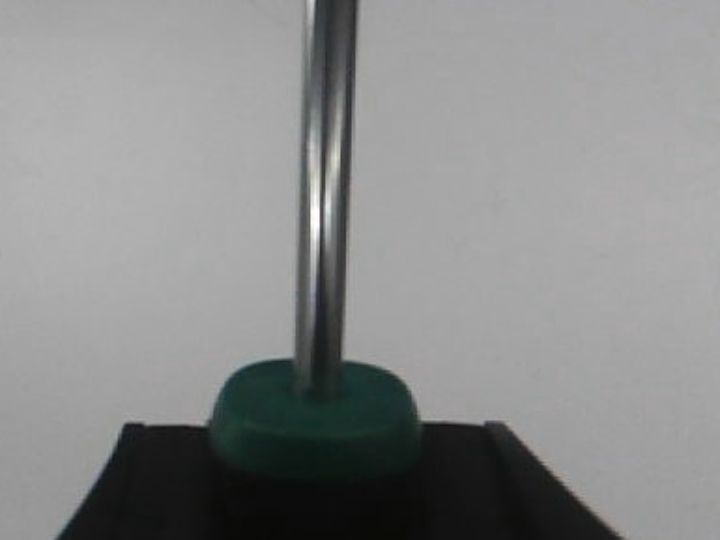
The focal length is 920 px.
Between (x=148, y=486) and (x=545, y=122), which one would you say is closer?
(x=148, y=486)

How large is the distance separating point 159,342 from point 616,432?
20.1 cm

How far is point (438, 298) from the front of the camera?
0.418m

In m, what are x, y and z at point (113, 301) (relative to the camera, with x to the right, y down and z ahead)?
(-0.115, 0.015, 0.430)

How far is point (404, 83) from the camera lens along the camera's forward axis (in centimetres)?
46.0

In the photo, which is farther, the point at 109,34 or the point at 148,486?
the point at 109,34

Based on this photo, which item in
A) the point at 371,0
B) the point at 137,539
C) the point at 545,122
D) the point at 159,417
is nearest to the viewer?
the point at 137,539

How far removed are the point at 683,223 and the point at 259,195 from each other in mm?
193

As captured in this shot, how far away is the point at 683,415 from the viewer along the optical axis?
0.390 meters

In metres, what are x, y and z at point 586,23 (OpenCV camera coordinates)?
(0.111, -0.122, 0.464)

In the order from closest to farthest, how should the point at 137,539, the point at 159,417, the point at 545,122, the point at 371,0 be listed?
the point at 137,539 → the point at 159,417 → the point at 545,122 → the point at 371,0

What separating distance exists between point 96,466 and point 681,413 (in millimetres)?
247

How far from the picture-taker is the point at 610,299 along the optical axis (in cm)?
41.1

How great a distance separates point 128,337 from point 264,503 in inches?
13.51

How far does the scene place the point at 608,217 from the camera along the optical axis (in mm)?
425

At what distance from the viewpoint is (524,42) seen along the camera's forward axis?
46.3 cm

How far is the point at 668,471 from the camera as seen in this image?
38.3 cm

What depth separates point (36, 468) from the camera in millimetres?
403

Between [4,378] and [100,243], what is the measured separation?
75mm

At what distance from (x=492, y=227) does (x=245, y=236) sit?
11.5cm

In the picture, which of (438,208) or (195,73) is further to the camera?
(195,73)

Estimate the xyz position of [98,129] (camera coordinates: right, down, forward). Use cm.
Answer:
(-13.3, -7.1, 46.6)

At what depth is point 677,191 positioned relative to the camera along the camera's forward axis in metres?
0.427
